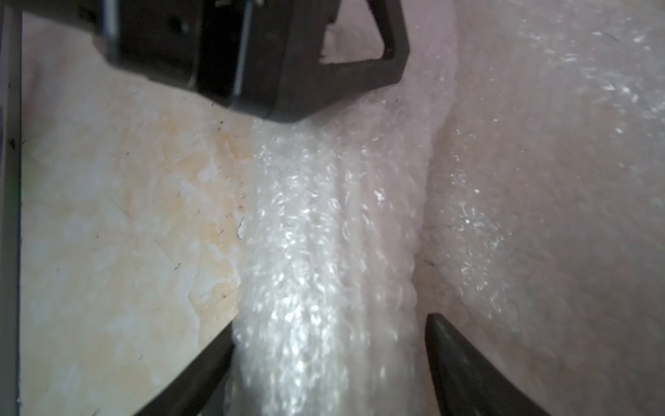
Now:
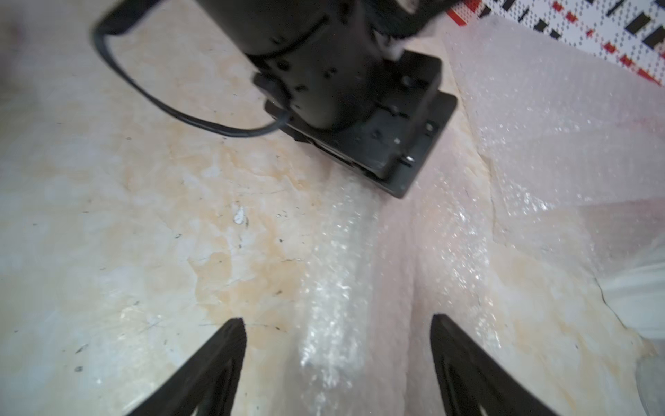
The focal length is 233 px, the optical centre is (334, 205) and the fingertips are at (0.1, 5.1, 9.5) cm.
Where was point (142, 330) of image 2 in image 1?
[146, 393]
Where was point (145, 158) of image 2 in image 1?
[142, 173]
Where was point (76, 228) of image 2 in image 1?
[87, 270]
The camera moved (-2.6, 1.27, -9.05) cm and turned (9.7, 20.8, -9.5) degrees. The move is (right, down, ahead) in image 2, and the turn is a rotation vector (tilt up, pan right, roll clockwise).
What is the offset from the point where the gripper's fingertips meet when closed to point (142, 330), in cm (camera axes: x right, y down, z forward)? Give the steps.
Same point in image 1: (146, 393)
Lens distortion: small
Corrected for the turn = (146, 393) rotated by (-9.7, -20.8, 9.5) degrees = (-241, 567)
Parallax in x = -241 - 142 = -383 px
Pixels from centre = -241 - 334 = -575 px
Depth = (focal length * move right - pixels from centre * move ahead) / parallax = (233 * (-2.6) - (-575) * (-9.05)) / (-383) = (-605.8 - 5203.75) / (-383) = -5809.55 / (-383) = 15.2 cm
Right of the camera: about -12.6 cm
Down from the camera: about 7.7 cm
Offset = (right, down, depth) - fingertips = (-12.6, 7.7, 15.2) - (0.1, 5.1, 9.5) = (-12.7, 2.6, 5.7) cm
Would closing now pinch that exact spot? no
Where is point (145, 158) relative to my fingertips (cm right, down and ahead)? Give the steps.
Same point in image 1: (142, 173)
Lens distortion: small
Corrected for the turn = (142, 173) rotated by (-9.7, -20.8, 9.5) degrees = (-51, 151)
Parallax in x = -51 - 145 = -196 px
Pixels from centre = -51 - 334 = -385 px
Depth = (focal length * move right - pixels from centre * move ahead) / parallax = (233 * (-2.6) - (-385) * (-9.05)) / (-196) = (-605.8 - 3484.25) / (-196) = -4090.05 / (-196) = 20.9 cm
Right of the camera: about -17.0 cm
Down from the camera: about -3.9 cm
Offset = (right, down, depth) - fingertips = (-17.0, -3.9, 20.9) - (0.1, 5.1, 9.5) = (-17.1, -9.0, 11.4) cm
Would closing now pinch that exact spot? no
